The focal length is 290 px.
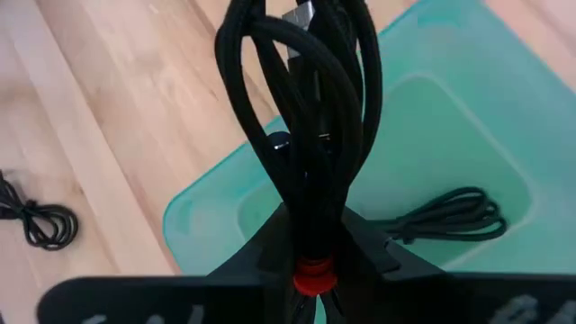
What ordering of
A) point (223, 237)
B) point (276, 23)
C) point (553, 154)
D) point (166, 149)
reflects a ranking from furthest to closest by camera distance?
point (166, 149)
point (223, 237)
point (553, 154)
point (276, 23)

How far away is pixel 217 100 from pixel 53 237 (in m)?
0.19

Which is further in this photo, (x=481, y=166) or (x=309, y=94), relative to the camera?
(x=481, y=166)

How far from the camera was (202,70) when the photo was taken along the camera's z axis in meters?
0.23

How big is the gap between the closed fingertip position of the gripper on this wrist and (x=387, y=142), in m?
0.10

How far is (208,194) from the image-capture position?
0.731 ft

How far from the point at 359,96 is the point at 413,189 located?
4.68 inches

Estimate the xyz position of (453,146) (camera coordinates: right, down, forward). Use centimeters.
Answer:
(10.0, -1.1, 17.4)

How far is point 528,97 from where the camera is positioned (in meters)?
0.17

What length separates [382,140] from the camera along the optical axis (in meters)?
0.19

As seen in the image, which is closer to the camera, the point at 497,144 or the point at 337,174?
the point at 337,174

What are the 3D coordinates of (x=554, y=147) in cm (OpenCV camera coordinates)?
(14.9, -0.9, 16.0)

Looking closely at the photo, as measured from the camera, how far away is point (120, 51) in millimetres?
262

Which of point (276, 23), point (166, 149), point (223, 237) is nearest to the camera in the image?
point (276, 23)

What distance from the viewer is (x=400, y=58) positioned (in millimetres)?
187

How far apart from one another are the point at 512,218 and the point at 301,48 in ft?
0.54

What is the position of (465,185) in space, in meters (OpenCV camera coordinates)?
(0.105, 0.013, 0.170)

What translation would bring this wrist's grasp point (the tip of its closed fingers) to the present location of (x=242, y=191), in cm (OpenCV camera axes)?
(-4.3, 0.2, 10.5)

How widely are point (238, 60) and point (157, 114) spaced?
197 mm

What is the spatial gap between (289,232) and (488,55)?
173 mm

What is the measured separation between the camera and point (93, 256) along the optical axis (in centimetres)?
25.3

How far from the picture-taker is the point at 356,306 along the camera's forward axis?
0.08 metres

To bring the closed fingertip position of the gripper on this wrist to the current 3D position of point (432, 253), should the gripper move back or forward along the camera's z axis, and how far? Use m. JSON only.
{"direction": "forward", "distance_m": 0.063}

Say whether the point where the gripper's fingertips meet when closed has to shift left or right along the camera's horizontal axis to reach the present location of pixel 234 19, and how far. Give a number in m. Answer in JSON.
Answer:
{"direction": "left", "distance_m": 0.023}

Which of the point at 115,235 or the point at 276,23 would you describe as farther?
the point at 115,235

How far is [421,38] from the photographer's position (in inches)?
7.26

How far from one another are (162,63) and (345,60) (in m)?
0.21
